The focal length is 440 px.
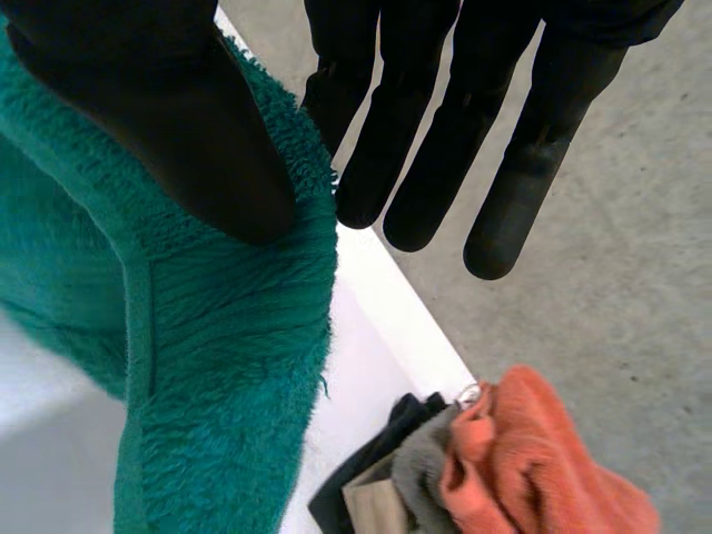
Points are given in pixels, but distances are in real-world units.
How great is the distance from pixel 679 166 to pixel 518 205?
0.577 meters

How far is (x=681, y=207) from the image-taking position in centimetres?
55.5

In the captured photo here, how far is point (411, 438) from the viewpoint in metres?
0.347

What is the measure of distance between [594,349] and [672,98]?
34.8 cm

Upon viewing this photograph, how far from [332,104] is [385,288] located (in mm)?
548

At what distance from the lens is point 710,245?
1.801ft

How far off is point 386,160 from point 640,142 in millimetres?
574

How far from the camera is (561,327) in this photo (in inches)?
25.63

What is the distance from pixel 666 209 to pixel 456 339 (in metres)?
0.349

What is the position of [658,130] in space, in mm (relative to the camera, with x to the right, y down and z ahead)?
(388, -168, 551)

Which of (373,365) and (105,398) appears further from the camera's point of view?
(373,365)

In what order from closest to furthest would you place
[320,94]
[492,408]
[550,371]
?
[320,94] → [492,408] → [550,371]

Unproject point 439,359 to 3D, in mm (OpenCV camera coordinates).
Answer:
(134, 148, 670)

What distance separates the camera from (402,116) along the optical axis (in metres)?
0.130

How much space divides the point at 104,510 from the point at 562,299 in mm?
604

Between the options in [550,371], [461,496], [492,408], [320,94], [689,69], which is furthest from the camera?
[550,371]

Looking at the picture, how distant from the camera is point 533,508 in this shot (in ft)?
0.858

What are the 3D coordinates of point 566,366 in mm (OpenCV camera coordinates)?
(326, 157, 661)

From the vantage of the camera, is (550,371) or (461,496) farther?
(550,371)

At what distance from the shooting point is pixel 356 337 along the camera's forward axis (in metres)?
0.539

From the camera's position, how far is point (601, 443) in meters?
0.663

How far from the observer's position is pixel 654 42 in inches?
21.02

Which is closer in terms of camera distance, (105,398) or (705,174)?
(105,398)
